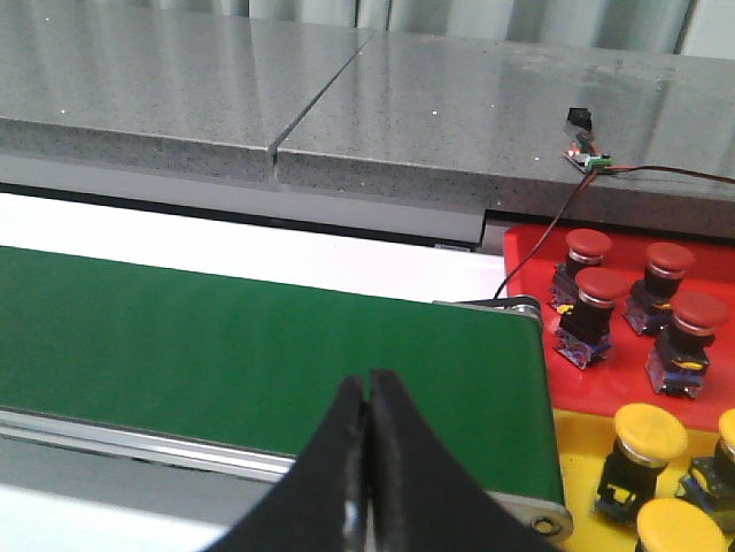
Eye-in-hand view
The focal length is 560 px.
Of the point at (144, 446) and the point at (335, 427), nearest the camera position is the point at (335, 427).
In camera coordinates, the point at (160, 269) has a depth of 43.1 cm.
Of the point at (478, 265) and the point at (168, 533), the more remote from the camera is the point at (478, 265).
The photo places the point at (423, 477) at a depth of 7.6 cm.
